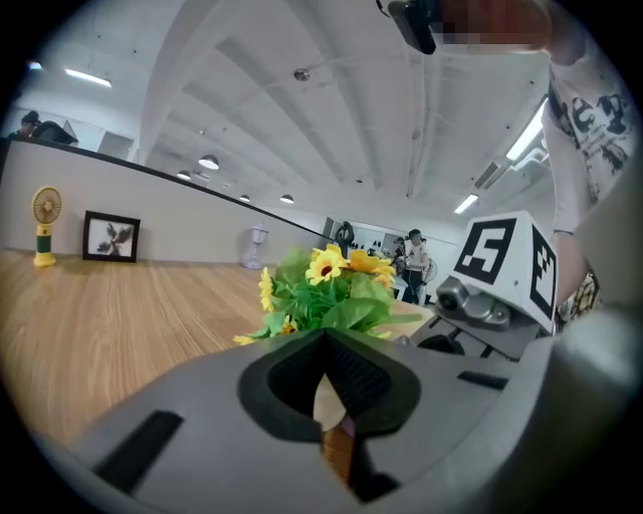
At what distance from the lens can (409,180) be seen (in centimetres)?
375.3

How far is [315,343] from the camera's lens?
0.09 meters

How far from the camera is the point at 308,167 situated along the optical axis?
15.360 ft

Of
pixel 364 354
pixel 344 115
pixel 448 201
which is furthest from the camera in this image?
pixel 448 201

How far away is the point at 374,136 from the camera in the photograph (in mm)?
2777

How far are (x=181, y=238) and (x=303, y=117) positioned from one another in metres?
3.77

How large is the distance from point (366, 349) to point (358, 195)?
5.96 m

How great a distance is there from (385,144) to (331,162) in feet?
5.83

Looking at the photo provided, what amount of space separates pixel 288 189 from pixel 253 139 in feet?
9.13

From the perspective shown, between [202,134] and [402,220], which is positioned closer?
[202,134]

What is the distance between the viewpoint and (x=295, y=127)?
2975 mm

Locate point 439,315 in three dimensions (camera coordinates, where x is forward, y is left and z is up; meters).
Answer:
(0.122, -0.117, -0.061)

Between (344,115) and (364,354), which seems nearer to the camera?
(364,354)

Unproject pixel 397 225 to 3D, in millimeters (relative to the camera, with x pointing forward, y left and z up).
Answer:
(4898, -2616, 1029)

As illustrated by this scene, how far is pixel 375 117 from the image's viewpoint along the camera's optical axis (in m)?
2.27

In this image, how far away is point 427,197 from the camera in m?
4.18

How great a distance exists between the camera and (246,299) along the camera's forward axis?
310 mm
